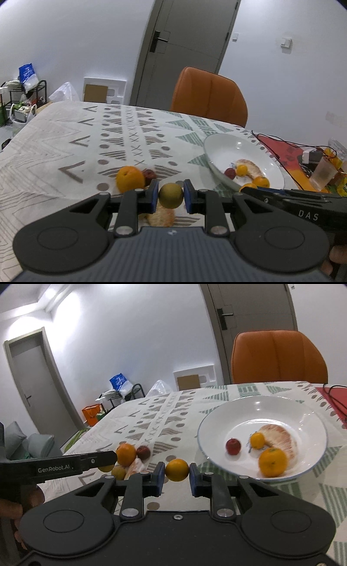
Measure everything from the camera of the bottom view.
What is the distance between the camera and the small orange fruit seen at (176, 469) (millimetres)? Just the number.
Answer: 123
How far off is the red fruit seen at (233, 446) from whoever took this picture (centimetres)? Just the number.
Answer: 22.7
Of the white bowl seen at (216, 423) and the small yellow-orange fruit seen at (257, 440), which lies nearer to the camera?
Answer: small yellow-orange fruit
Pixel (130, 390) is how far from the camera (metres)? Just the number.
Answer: 1.896
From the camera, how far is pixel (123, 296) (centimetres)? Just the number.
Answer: 133.6
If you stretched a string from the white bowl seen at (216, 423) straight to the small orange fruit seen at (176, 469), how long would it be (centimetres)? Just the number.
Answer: 17.7
